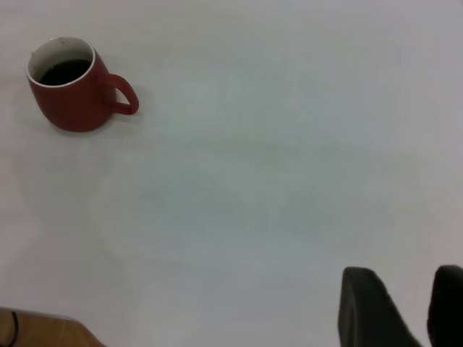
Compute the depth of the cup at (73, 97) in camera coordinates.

It's 51.5 cm away.

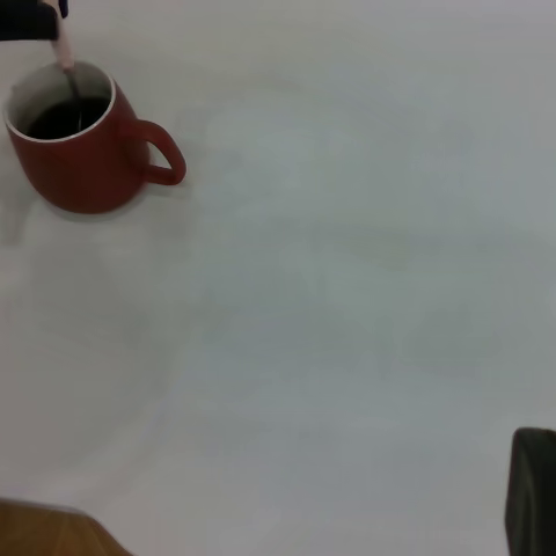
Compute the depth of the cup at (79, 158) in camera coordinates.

It's 51.7 cm away.

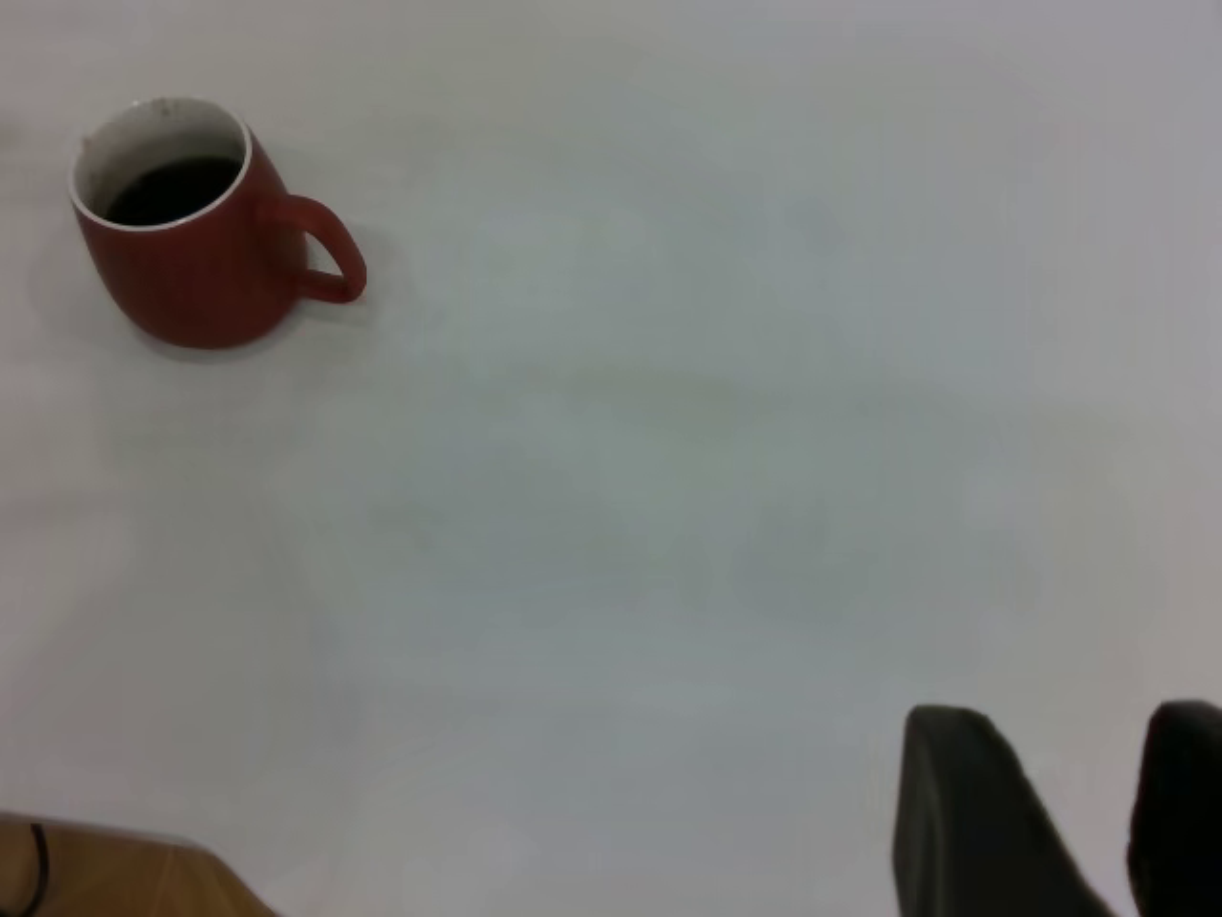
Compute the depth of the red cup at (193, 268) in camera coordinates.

It's 52.1 cm away.

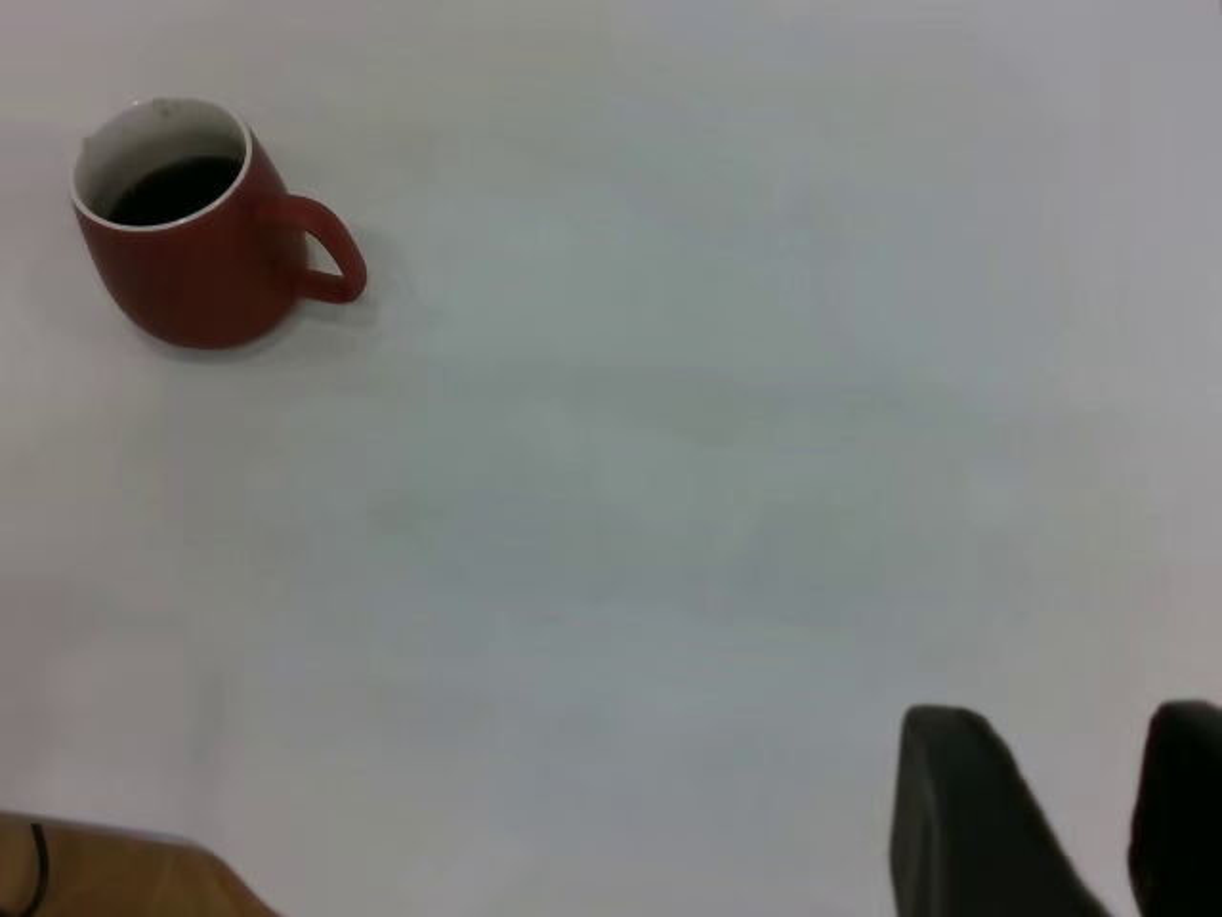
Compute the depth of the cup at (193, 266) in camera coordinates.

It's 52.0 cm away.

